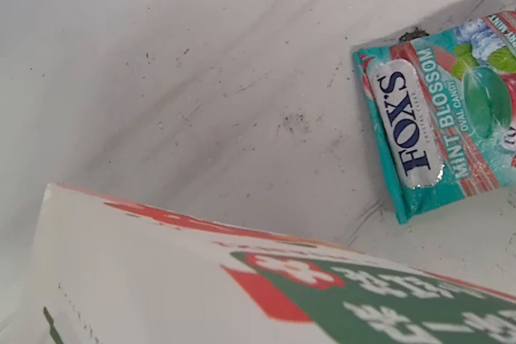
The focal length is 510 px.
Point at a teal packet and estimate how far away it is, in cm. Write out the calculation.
Position in the image: (482, 107)
Endpoints: (459, 26), (502, 186)
Size in the image = √((502 − 459)² + (186 − 26)²) = 166 px
Actual size ≈ 11.5 cm
Depth = focal length × actual size ÷ size in the image = 510 × 11.5 ÷ 166 = 35.3 cm
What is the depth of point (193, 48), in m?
0.45
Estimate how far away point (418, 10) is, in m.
0.43
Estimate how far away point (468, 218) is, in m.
0.39
